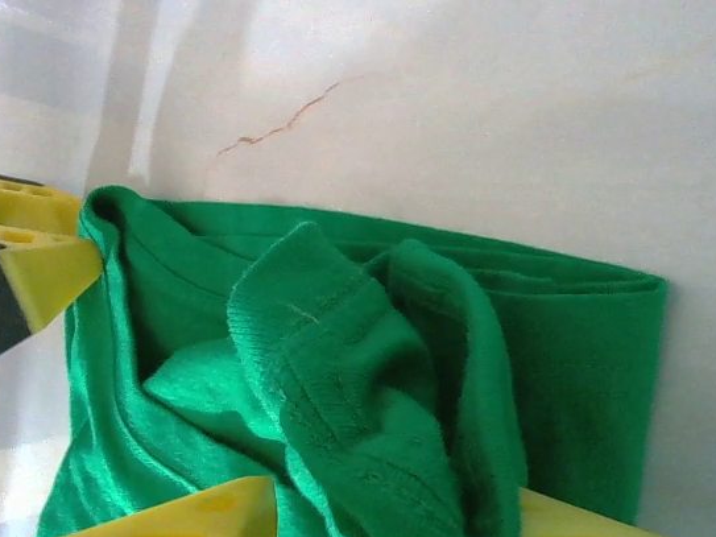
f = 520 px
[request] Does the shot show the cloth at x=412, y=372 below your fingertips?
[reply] no
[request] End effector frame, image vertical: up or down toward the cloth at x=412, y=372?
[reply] up
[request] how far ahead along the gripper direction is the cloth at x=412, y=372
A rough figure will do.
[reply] 0.02 m
